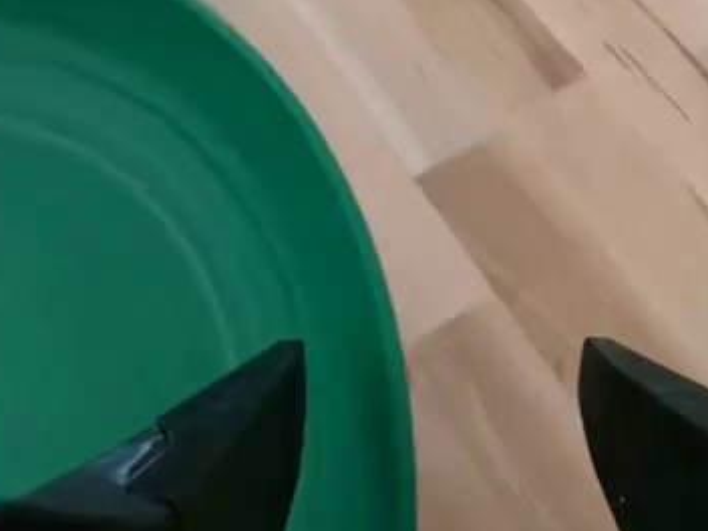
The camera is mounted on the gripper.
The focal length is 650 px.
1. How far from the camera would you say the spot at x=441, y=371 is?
22.3 cm.
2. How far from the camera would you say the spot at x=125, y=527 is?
4.8 cm.
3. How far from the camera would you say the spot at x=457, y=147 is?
25.5 cm.
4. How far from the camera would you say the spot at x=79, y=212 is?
18.1 cm.
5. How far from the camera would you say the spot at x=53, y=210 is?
18.2 cm.
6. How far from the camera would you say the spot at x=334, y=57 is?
27.2 cm.
